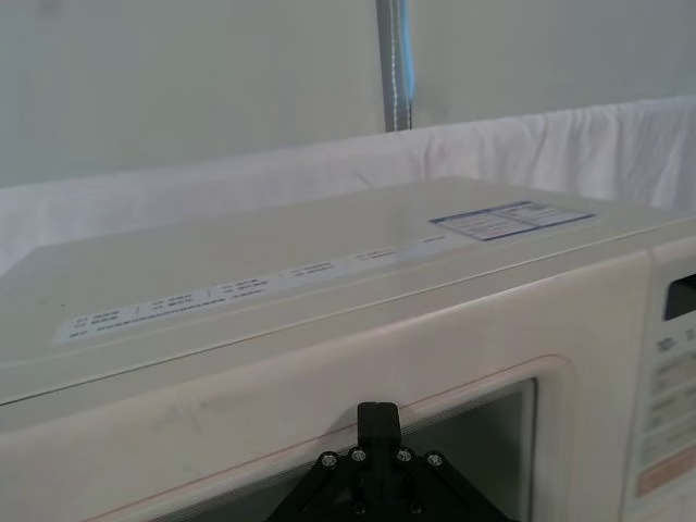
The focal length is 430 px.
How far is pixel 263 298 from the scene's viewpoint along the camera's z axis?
0.212 metres

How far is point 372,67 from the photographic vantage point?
0.769 m

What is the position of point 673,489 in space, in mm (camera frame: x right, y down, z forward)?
(222, 157, 294)

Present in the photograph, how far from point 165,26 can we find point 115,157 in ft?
0.692

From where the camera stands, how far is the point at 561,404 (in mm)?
228

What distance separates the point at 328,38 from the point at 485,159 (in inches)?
13.85

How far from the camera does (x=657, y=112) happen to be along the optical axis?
27.75 inches

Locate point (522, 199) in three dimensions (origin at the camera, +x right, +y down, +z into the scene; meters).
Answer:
(0.143, -0.052, 0.359)

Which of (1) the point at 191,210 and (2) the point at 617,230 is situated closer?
(2) the point at 617,230

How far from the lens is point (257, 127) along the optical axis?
2.383 ft

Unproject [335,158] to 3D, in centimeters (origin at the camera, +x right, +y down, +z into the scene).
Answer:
(-1.9, -12.6, 52.5)

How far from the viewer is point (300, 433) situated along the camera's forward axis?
0.167 metres

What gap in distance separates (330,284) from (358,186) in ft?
1.100

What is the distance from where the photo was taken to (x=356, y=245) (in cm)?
28.4

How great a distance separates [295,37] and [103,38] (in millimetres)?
286

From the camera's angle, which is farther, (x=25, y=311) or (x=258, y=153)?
(x=258, y=153)

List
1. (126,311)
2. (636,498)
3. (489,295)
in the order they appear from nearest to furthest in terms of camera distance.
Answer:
1. (489,295)
2. (126,311)
3. (636,498)

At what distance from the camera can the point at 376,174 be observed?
0.545 metres

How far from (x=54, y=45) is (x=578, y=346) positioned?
2.430ft

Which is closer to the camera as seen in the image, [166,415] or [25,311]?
[166,415]

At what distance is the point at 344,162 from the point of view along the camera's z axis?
529 millimetres

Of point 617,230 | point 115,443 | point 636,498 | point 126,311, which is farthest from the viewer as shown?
point 636,498

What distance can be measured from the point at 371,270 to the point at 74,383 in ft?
0.467
